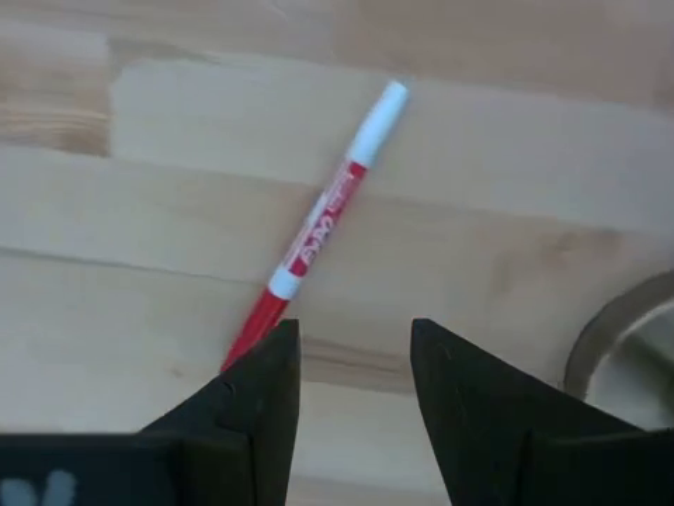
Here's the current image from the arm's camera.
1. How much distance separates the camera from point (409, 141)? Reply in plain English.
The camera is separated from point (409, 141) by 16.8 centimetres.
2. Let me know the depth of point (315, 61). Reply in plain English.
Looking through the camera, point (315, 61) is about 16.0 centimetres away.
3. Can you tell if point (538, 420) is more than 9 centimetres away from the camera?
nope
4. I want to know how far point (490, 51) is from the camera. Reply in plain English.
Point (490, 51) has a depth from the camera of 15.8 centimetres.
